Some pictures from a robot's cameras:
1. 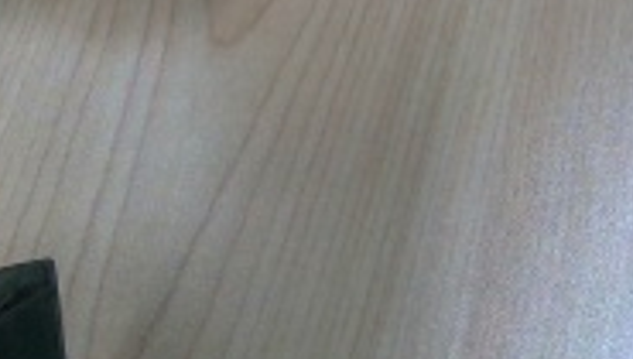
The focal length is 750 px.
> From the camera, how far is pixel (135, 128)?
0.119 metres
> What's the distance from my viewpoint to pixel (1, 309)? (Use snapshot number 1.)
0.071 metres
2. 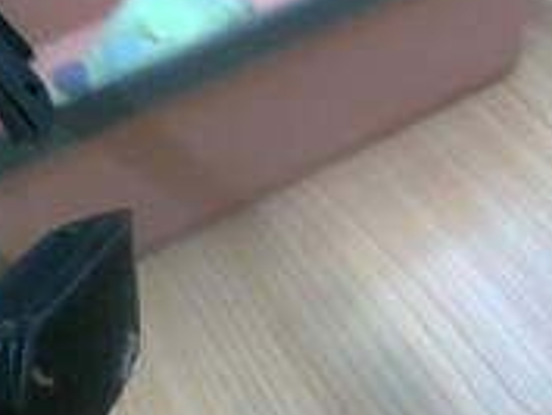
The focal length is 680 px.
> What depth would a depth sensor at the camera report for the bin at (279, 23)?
0.223 metres
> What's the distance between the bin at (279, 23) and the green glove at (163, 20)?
0.094 metres
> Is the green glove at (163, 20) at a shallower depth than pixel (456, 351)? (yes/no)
no
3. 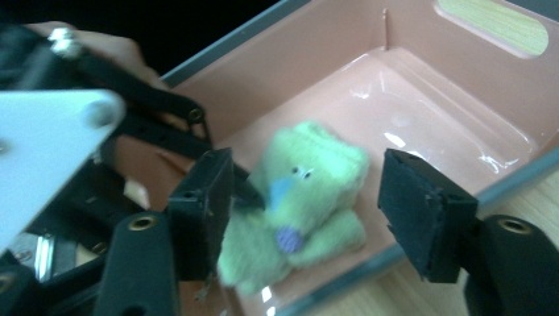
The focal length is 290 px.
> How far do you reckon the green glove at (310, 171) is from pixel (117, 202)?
0.107 metres
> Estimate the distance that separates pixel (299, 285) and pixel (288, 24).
0.196 metres
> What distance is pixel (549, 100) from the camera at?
0.165 metres
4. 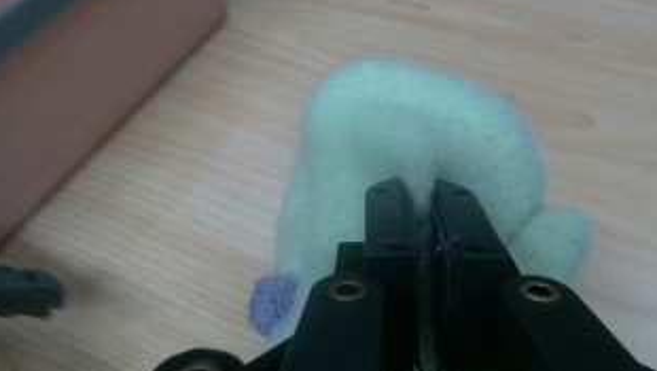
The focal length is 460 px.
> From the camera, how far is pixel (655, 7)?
0.266 metres
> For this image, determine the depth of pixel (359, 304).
0.068 metres
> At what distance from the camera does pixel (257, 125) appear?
0.266 metres
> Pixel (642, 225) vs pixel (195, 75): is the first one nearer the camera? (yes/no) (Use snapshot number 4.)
yes
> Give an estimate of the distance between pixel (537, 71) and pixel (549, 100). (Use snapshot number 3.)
0.019 metres
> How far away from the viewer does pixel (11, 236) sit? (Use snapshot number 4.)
0.250 metres
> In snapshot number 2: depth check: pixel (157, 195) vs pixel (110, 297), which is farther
pixel (157, 195)
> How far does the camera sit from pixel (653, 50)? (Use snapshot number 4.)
0.249 metres
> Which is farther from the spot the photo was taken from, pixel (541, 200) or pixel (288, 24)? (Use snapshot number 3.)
pixel (288, 24)
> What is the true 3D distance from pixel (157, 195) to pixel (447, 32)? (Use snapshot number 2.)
0.129 metres
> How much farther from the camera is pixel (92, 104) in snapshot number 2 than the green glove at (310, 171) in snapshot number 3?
0.038 metres
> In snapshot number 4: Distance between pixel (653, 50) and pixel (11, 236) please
0.364 metres
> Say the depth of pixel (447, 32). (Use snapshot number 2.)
0.265 metres
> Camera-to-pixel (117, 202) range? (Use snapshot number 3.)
0.142 metres
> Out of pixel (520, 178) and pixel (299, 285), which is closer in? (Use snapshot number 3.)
pixel (520, 178)
